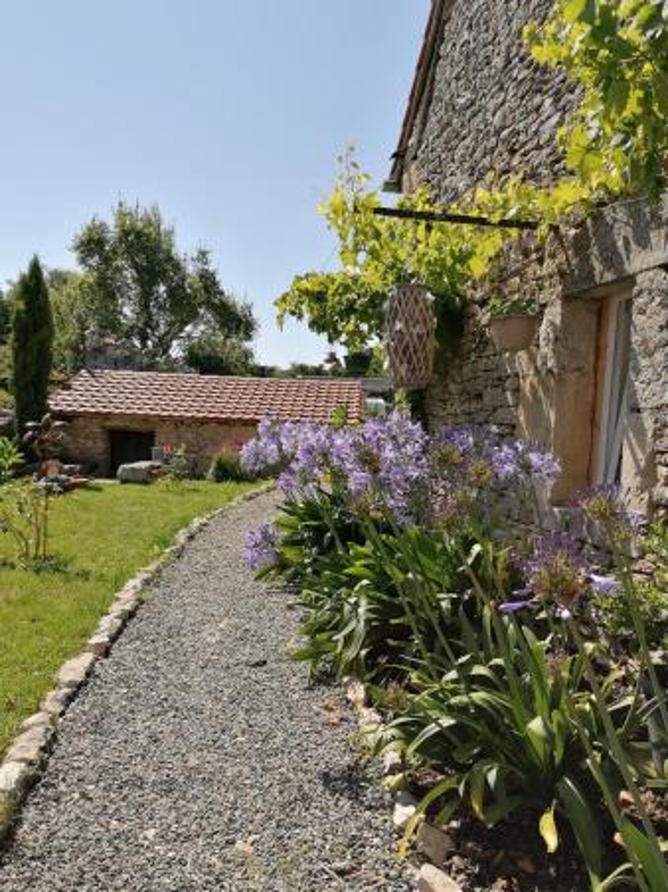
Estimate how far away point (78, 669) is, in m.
4.320
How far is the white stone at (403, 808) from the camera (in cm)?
268.9
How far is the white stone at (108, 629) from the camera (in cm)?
525.8
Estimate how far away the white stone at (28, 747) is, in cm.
329.0
